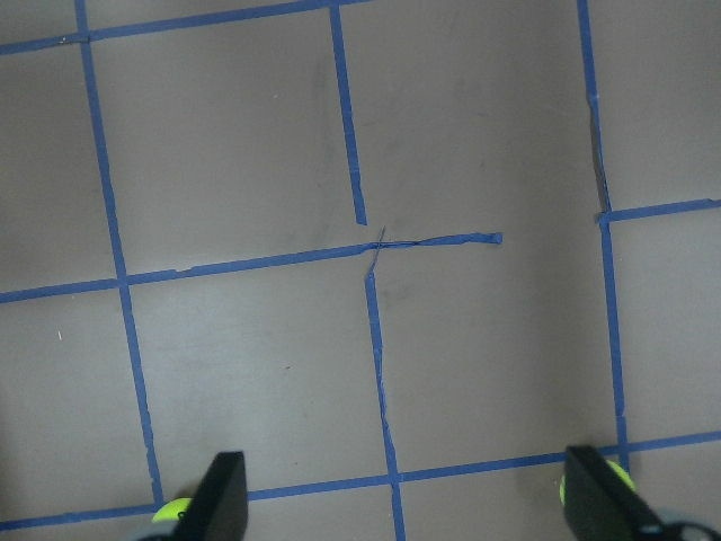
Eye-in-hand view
Question: Left of the end effector or right of it, where's the tennis ball at 169,513?
Answer: Left.

Question: What forward advance puts the fingertips level with the tennis ball at 169,513?
Answer: 319 millimetres.

Question: How far should the fingers shift up or down, in the wrist frame, to be in line with the tennis ball at 169,513?
Answer: Down 209 millimetres.

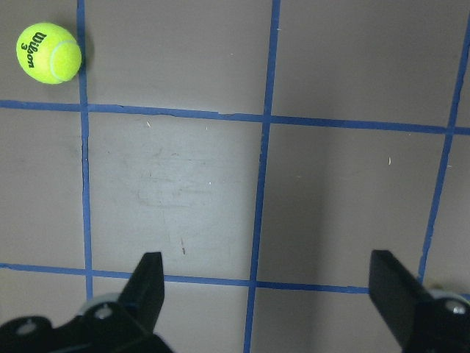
Question: Left of the end effector or right of it, where's the tennis ball at 48,51?
Answer: Left.

Question: What forward advance puts the fingertips level with the tennis ball at 48,51?
Answer: 239 millimetres.

Question: How far should the fingers shift up or down, in the wrist frame, to be in line with the tennis ball at 48,51?
Answer: Up 126 millimetres.

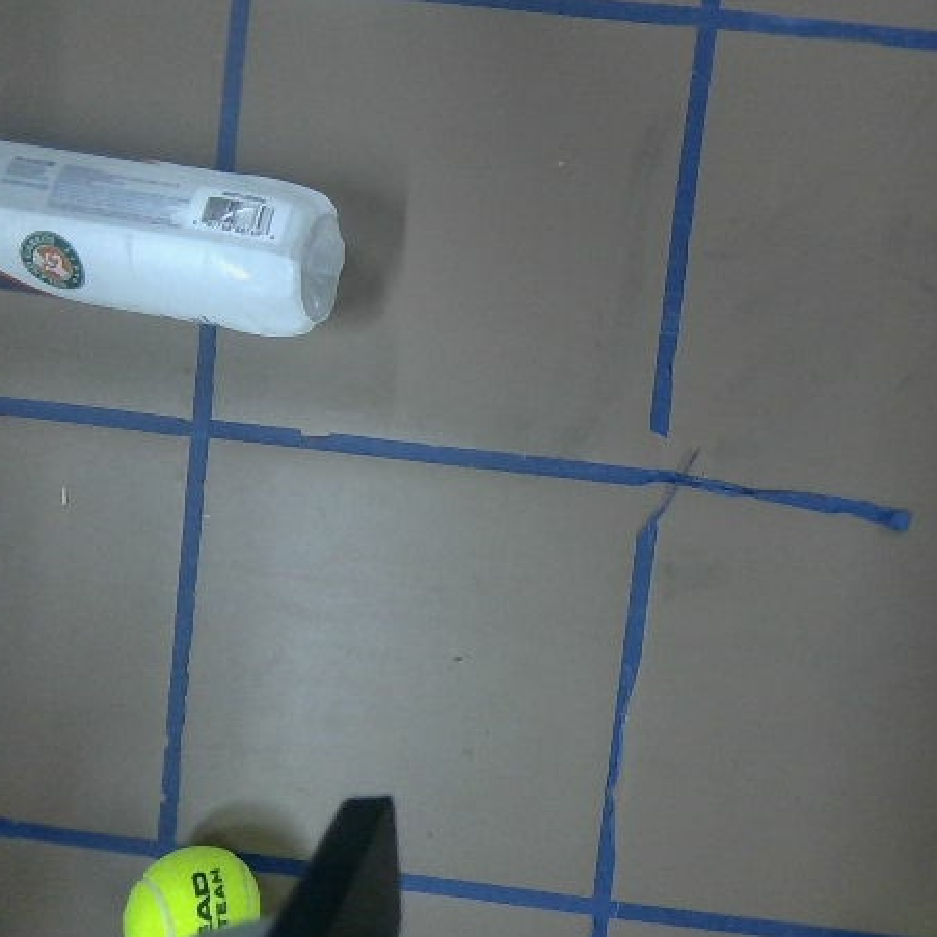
Question: Left of the end effector or right of it, where's the tennis ball at 196,890?
Answer: Left.

Question: What forward advance puts the fingertips level with the tennis ball at 196,890?
Answer: 304 millimetres.

Question: How far should the fingers shift up or down, in the wrist frame, to be in line with the tennis ball at 196,890?
Answer: Down 189 millimetres.

